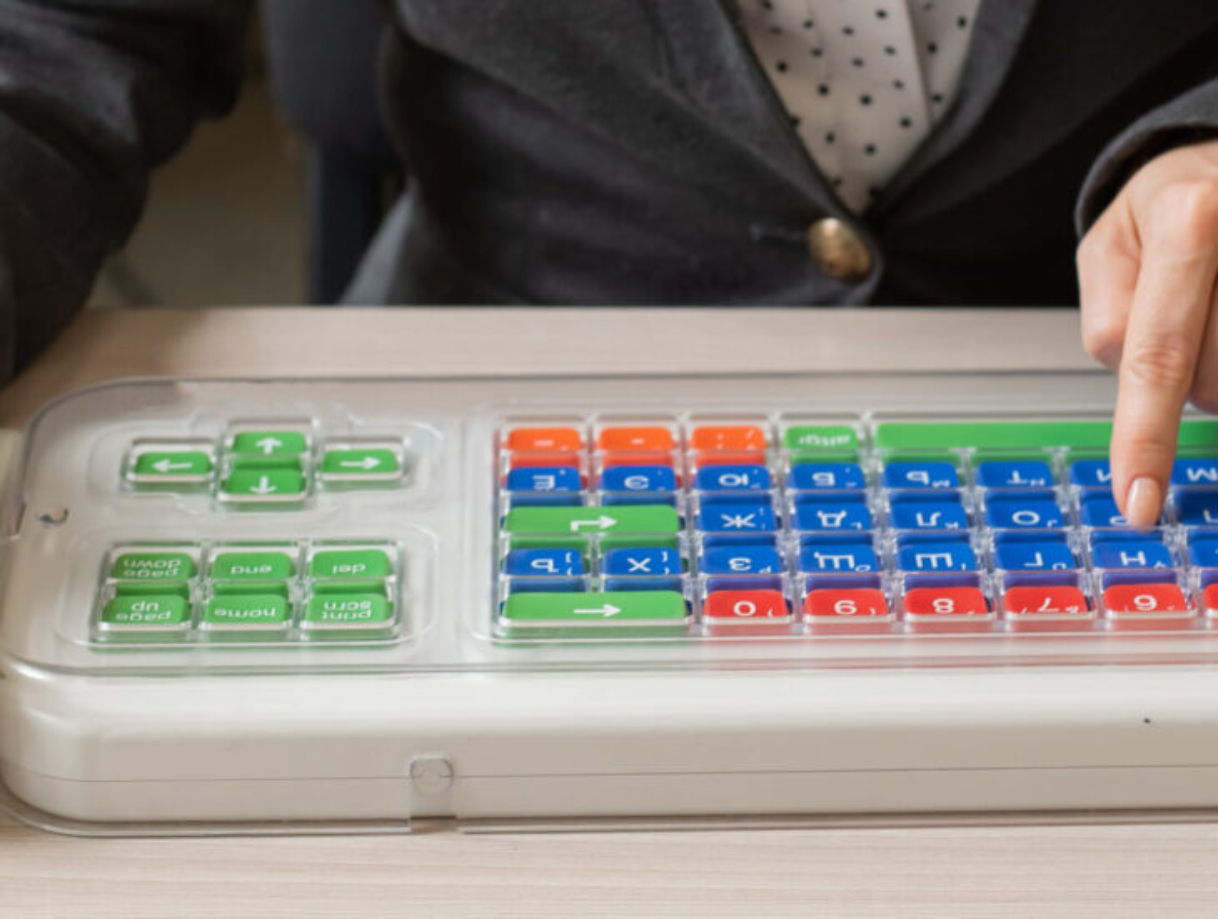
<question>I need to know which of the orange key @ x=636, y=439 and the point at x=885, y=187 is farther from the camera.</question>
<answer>Between the orange key @ x=636, y=439 and the point at x=885, y=187, the greater distance from the camera belongs to the point at x=885, y=187.</answer>
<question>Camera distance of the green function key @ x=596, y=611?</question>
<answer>The camera is separated from the green function key @ x=596, y=611 by 56.4 cm.</answer>
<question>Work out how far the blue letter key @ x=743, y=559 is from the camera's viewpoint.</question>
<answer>The range from the camera to the blue letter key @ x=743, y=559 is 57.6 cm.</answer>
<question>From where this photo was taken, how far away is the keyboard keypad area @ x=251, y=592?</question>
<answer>The z-distance from the camera to the keyboard keypad area @ x=251, y=592 is 56.7 cm.</answer>
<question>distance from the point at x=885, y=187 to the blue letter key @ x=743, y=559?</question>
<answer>The blue letter key @ x=743, y=559 lies at a distance from the point at x=885, y=187 of about 21.9 cm.</answer>
